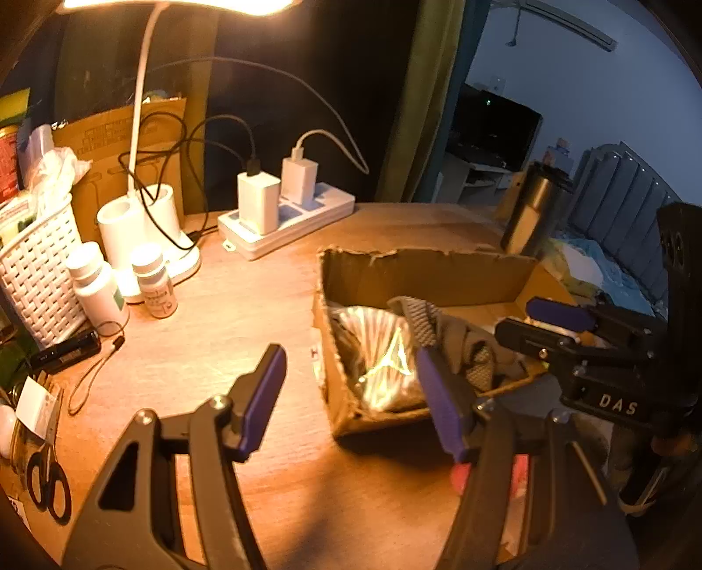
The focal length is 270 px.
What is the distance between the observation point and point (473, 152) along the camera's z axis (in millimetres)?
1203

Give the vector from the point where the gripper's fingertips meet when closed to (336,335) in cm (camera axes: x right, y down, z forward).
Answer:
(-0.8, -0.1, 4.3)

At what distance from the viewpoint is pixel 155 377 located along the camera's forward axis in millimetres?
157

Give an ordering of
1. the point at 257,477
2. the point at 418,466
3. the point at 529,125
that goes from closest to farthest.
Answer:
1. the point at 257,477
2. the point at 418,466
3. the point at 529,125

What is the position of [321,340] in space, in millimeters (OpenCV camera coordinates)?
(-18, 37, 169)

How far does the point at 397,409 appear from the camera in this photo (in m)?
0.151

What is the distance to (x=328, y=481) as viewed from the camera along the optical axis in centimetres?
13.7

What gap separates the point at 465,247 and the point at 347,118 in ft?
1.866

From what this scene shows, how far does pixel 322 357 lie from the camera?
0.169 metres

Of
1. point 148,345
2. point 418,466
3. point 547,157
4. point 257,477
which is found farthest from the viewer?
point 547,157

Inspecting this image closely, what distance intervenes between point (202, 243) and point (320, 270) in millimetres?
195

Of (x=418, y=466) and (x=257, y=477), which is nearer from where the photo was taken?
(x=257, y=477)

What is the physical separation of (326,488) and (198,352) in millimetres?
140

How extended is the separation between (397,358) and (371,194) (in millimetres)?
923

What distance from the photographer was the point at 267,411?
86 mm

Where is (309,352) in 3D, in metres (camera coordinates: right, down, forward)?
(-0.032, 0.056, 0.211)

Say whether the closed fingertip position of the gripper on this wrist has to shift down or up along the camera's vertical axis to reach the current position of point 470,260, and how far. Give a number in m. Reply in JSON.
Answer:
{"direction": "up", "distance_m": 0.057}

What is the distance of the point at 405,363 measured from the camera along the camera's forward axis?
0.164m

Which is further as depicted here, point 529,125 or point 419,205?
point 529,125

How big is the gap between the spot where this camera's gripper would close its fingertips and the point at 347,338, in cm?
4.2

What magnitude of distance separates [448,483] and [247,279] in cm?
25.4

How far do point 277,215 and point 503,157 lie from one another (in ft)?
5.662

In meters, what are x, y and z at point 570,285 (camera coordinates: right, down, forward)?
(0.371, 0.004, 0.339)

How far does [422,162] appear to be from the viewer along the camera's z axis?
2.966 ft

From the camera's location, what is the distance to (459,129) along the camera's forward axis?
4.361 ft

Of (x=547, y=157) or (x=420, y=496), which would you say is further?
(x=547, y=157)

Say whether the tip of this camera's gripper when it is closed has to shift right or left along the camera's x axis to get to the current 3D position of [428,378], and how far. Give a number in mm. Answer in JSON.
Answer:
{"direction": "right", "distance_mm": 32}
